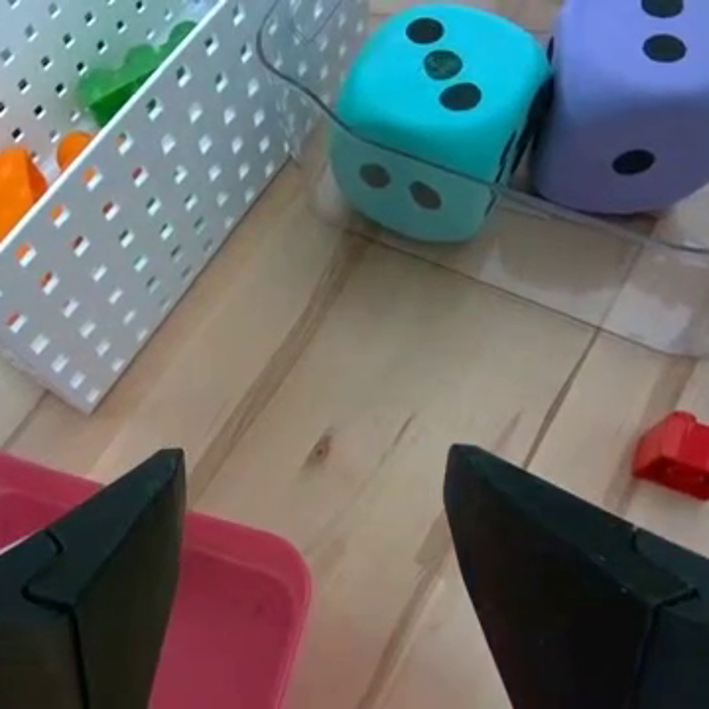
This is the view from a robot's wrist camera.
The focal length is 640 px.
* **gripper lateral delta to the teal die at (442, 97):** Right 6.7 cm.
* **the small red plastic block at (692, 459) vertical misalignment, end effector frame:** Down 6.7 cm.
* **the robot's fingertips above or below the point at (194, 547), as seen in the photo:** Above.
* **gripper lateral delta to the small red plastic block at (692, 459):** Right 16.0 cm.
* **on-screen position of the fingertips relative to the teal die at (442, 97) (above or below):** Below.
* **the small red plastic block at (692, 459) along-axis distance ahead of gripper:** 12.6 cm.
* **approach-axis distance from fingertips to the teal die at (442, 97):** 20.1 cm.
